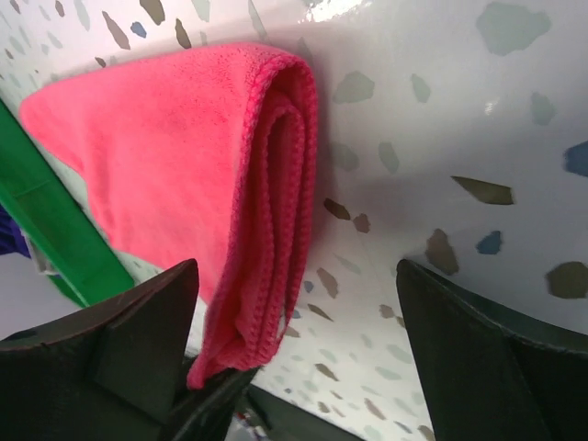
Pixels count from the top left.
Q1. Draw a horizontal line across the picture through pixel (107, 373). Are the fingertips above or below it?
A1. Above.

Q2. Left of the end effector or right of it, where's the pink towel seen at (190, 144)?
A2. Left.

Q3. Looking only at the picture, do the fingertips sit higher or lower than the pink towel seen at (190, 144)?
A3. Lower.

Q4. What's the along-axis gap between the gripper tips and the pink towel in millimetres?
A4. Approx. 56 mm.

